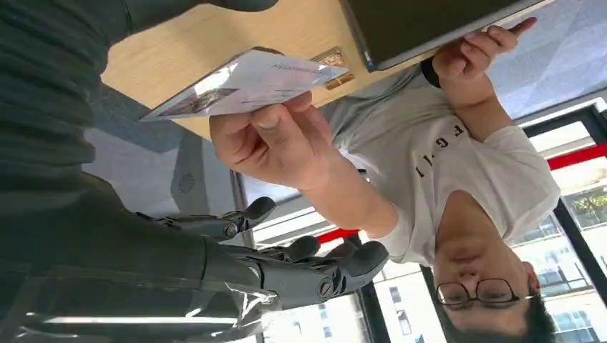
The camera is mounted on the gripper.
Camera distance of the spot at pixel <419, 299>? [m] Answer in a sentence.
The depth of the spot at pixel <419, 299> is 3.174 meters.
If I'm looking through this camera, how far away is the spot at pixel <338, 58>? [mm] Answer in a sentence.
The estimated depth of the spot at pixel <338, 58> from the camera is 508 millimeters.
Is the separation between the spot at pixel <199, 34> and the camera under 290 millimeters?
no
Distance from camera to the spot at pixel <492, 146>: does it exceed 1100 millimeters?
no
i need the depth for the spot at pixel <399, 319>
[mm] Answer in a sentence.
Seen from the camera, the spot at pixel <399, 319> lies at a depth of 3186 millimeters.
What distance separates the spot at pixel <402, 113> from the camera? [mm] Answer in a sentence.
The spot at pixel <402, 113> appears at a camera distance of 822 millimeters.
